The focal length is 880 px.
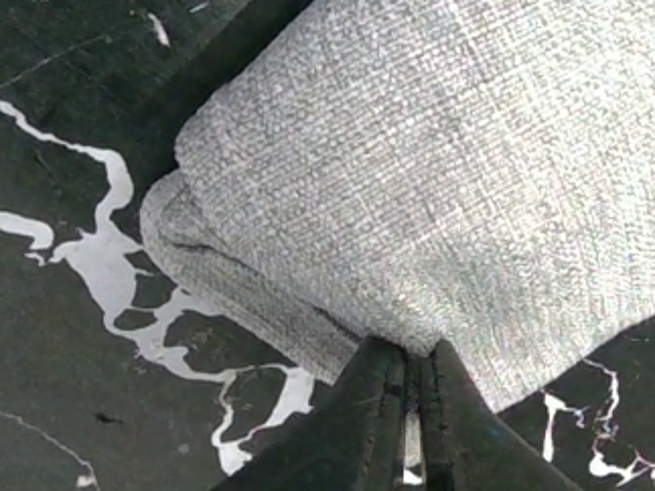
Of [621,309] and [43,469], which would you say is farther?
[43,469]

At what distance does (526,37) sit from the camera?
0.361 feet

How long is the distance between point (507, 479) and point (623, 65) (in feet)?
0.197

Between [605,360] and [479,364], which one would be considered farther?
[605,360]

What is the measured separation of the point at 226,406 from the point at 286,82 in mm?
73

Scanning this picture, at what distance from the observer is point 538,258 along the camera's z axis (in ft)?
0.414

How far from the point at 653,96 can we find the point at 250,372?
0.086 m

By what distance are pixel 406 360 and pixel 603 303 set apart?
0.034 metres

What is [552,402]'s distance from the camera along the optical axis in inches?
7.58

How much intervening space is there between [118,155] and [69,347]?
37mm

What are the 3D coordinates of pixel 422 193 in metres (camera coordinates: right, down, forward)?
(0.013, -0.007, 0.118)

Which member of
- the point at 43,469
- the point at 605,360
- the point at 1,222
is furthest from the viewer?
the point at 605,360

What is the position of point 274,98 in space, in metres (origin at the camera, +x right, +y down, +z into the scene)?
(-0.007, -0.019, 0.116)

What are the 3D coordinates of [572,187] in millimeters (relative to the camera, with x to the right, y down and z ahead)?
(35, -8, 121)

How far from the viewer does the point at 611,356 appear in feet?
0.620

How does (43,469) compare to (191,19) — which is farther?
(43,469)

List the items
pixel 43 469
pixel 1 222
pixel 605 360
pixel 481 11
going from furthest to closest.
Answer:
pixel 605 360 → pixel 43 469 → pixel 1 222 → pixel 481 11

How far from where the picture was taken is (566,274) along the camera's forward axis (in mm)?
129

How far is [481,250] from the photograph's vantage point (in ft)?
0.405

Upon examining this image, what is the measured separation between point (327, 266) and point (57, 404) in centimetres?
6.1

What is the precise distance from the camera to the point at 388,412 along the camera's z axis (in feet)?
0.350

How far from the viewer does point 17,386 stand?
0.495ft

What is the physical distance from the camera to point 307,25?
0.116 m
